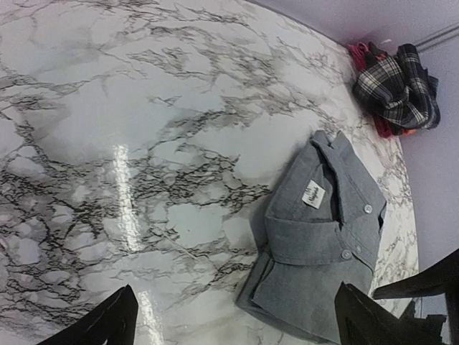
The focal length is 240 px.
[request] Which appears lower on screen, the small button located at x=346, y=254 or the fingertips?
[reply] the fingertips
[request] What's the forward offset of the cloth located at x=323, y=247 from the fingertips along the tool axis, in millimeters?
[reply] 139
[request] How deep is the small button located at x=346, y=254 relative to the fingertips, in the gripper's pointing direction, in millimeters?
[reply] 150
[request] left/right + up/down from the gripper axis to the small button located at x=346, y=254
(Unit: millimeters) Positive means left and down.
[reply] -144, 119
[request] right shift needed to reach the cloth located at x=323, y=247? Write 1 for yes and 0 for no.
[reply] 1
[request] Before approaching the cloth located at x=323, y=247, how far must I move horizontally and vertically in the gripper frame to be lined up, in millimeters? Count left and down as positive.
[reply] -101, 94
